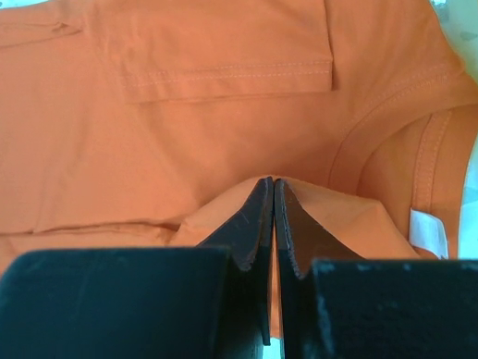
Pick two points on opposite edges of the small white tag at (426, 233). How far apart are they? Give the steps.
True size ≈ 2.2 cm
Opposite edges: (410, 233), (445, 234)
Apparent size = √((445 − 410)² + (234 − 233)²) = 35 px
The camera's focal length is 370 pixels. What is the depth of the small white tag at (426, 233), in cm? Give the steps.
Depth = focal length × true size / apparent size = 370 × 2.2 / 35 = 23.3 cm
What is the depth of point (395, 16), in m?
0.206
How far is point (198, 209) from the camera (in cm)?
29.5
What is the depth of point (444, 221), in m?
0.235
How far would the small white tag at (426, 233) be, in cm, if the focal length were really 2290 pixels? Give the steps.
Depth = focal length × true size / apparent size = 2290 × 2.2 / 35 = 143.9 cm
